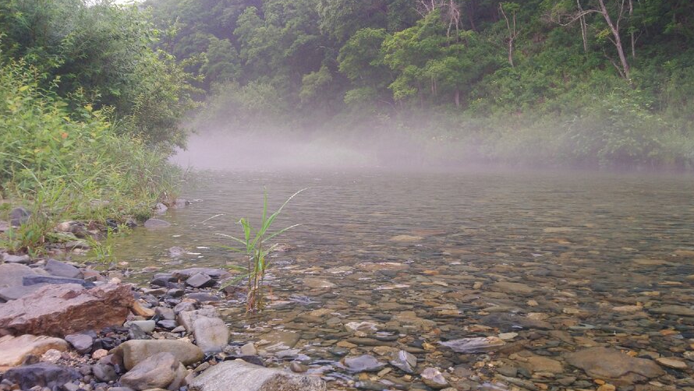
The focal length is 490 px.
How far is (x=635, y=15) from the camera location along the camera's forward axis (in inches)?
925

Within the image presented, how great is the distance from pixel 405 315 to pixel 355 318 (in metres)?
0.35

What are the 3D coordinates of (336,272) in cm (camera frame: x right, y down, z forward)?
(-9, 74, 466)

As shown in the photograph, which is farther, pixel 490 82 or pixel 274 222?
pixel 490 82

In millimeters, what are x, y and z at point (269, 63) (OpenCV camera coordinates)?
(-8139, -14121, 52846)

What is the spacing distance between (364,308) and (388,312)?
0.21m

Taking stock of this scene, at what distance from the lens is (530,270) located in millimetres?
4438

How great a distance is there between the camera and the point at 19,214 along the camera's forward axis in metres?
5.80

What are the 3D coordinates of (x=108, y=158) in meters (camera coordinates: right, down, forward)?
(-3.88, -0.61, 8.38)

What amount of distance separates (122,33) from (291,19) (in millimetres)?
36955

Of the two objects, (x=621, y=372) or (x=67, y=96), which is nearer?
(x=621, y=372)

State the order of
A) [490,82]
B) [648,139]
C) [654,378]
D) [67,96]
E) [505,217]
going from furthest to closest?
[490,82], [648,139], [67,96], [505,217], [654,378]

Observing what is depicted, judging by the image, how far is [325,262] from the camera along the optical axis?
508 cm

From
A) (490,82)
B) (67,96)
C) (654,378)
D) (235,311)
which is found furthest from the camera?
(490,82)

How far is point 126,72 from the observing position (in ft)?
39.8

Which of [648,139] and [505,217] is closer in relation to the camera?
[505,217]

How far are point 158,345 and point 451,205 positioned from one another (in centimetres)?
751

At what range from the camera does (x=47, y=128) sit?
23.6ft

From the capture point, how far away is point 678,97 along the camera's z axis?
20179mm

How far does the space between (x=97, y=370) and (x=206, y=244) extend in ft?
11.7

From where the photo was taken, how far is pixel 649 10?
22654mm

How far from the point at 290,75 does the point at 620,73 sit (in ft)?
107

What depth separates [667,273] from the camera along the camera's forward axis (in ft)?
13.5
